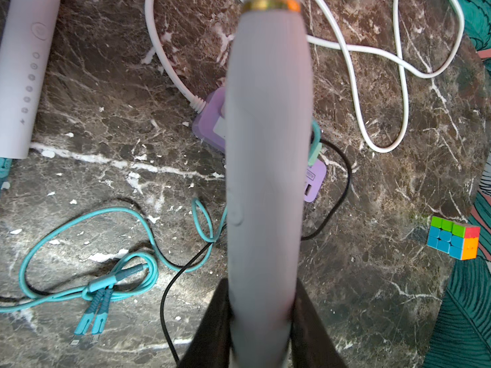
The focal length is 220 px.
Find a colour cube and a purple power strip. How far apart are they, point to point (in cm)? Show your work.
Colour cube: pixel (452, 237), depth: about 40.1 cm
Purple power strip: pixel (209, 125), depth: about 20.5 cm
Offset across the image: about 42.4 cm
Depth offset = 40.1 - 20.5 = 19.6 cm
Straight-line distance = sqrt(offset across the image^2 + depth offset^2) = sqrt(42.4^2 + 19.6^2) = 46.7 cm
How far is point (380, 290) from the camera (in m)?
0.38
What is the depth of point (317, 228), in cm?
31.2
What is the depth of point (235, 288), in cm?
6.5
